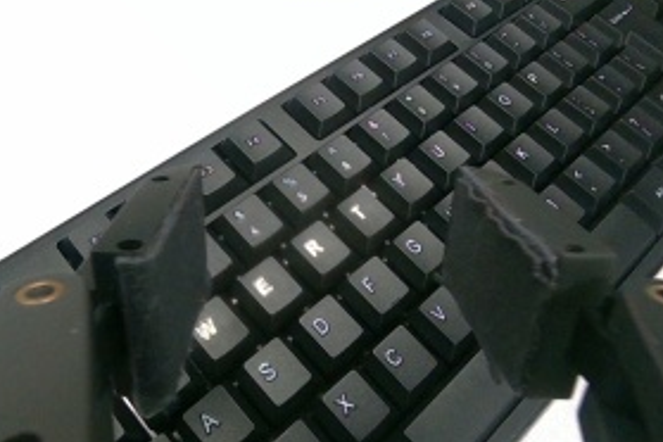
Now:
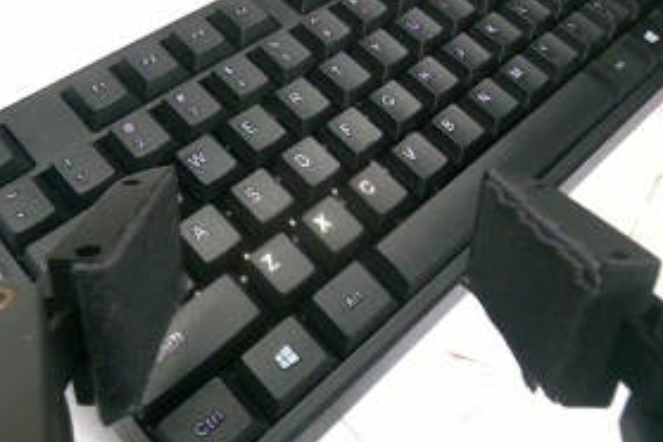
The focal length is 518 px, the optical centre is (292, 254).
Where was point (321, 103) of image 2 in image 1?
[341, 252]
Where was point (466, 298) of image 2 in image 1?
out of view
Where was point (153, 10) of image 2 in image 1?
[158, 124]
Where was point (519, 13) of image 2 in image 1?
[550, 133]
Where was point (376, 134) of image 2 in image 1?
[402, 289]
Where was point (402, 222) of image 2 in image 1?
[431, 392]
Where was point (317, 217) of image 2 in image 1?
[338, 397]
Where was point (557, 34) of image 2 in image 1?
[592, 158]
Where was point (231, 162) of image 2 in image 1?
[243, 331]
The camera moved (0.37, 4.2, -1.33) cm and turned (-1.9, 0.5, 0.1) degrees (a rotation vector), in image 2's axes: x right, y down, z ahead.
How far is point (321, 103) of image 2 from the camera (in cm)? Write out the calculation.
Match in image 1: (341, 252)
Lens distortion: small
Corrected for the turn = (341, 252) rotated by (1.9, -0.5, -0.1) degrees = (336, 235)
Disparity in y = 235 − 103 = 132 px
Pixels from centre = 235 − 254 = -19 px
Depth = (focal length × move down − pixels from centre × move ahead) / disparity = (518 × 4.2 − (-19) × (-1.33)) / 132 = (2175.6 − 25.27) / 132 = 2150.33 / 132 = 16.3 cm
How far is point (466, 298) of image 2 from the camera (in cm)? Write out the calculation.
Match in image 1: out of view, so can't triangulate
Estimated depth ≈ 15.9 cm
